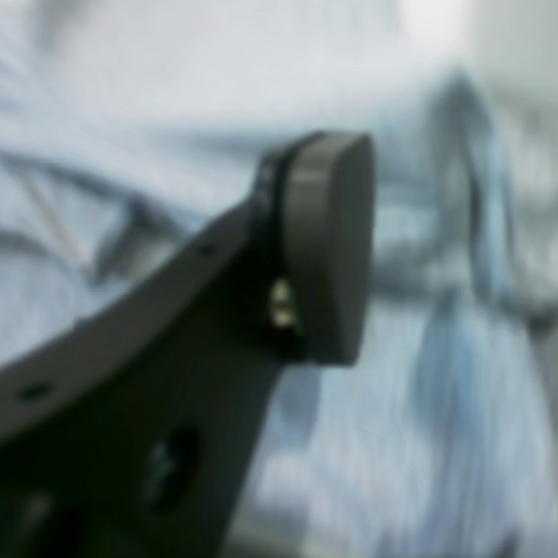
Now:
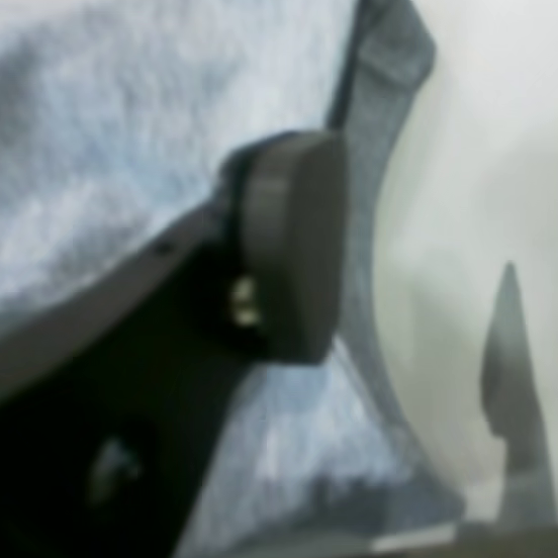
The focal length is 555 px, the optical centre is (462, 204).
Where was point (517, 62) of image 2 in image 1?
out of view
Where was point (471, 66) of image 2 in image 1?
out of view
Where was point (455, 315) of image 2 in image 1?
out of view
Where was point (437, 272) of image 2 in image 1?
out of view
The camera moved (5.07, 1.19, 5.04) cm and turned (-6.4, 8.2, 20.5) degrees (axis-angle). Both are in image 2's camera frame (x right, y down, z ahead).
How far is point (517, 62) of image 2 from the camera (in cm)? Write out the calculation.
Match in image 1: out of view, so can't triangulate
Depth ≈ 16.0 cm
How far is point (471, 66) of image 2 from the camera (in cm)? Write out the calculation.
Match in image 1: out of view, so can't triangulate
Depth ≈ 16.0 cm
